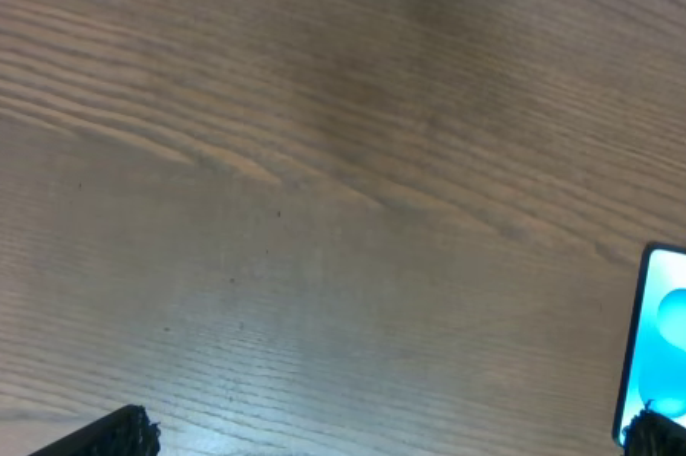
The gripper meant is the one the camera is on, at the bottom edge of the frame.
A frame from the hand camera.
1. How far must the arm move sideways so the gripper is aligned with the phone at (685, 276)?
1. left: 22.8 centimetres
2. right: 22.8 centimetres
2.
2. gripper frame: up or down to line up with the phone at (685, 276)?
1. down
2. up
1.
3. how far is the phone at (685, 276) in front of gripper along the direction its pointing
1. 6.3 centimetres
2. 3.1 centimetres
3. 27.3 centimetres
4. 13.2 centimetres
3.
